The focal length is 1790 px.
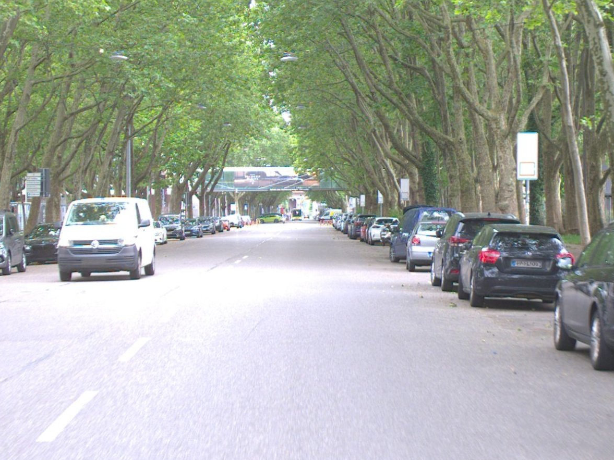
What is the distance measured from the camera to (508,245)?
2973 centimetres

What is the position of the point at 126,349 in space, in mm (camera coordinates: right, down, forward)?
(-1921, 1267, 19002)

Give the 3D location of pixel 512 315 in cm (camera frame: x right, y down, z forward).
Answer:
(307, 128, 2674)

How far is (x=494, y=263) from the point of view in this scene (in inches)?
1179

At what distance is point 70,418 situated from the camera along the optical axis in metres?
13.0

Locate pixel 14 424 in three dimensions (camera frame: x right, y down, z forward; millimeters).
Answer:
(-2065, 1363, 12610)

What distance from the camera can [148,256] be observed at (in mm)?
41648

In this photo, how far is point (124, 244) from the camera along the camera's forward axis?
4155cm

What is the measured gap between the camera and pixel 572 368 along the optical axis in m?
18.0

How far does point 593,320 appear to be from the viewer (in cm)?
1916

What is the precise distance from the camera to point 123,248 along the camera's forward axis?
41.6 metres

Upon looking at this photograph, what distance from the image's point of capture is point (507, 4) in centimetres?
5037
